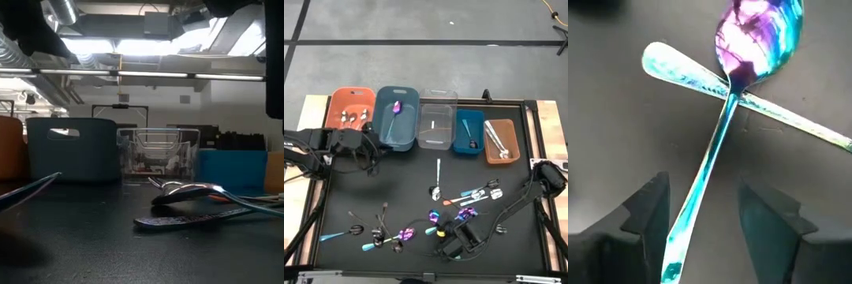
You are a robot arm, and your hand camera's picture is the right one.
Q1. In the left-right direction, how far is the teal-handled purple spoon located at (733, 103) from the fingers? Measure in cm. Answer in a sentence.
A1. The arm's lateral step to align the jaws with the teal-handled purple spoon located at (733, 103) is 2.1cm right.

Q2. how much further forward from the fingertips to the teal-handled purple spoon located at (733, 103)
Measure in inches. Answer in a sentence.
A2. For the fingertips to be even with the teal-handled purple spoon located at (733, 103), the arm must advance 2.3in.

